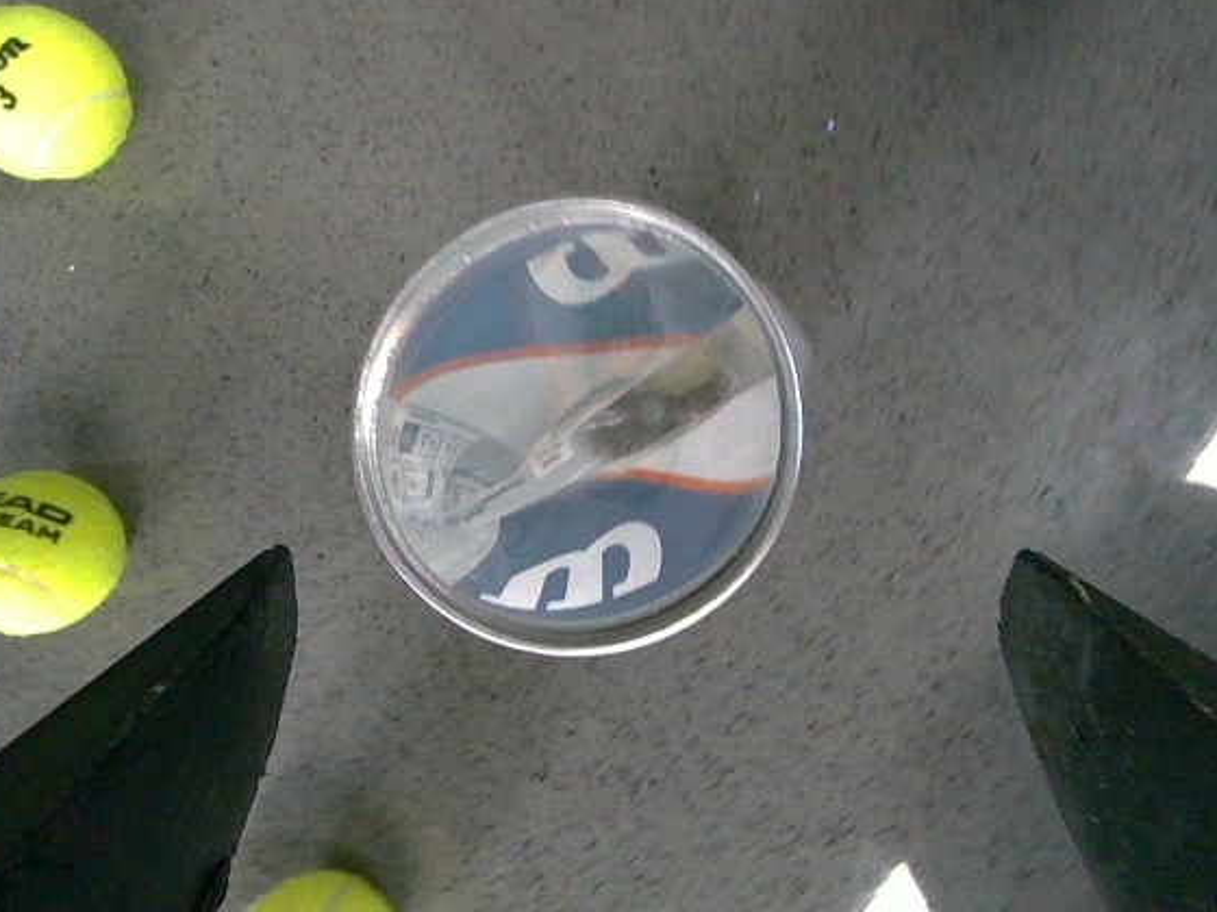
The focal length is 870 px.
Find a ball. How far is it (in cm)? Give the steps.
Pixel: (31, 552)
Endpoints: (31, 472), (31, 632)
Size in pixels = 632 − 472 = 160 px
Physical size ≈ 6.3 cm
Depth = focal length × physical size ÷ size in pixels = 870 × 6.3 ÷ 160 = 34.3 cm
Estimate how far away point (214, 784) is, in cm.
8.1
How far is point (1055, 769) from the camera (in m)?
0.090
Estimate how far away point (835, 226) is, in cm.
32.9
